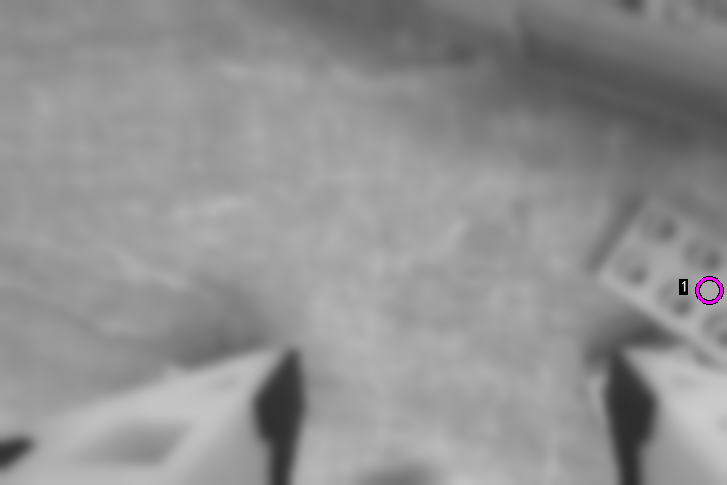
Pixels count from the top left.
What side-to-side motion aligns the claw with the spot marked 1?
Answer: Right: 7.9 cm.
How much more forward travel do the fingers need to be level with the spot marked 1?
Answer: Roughly 7.3 cm.
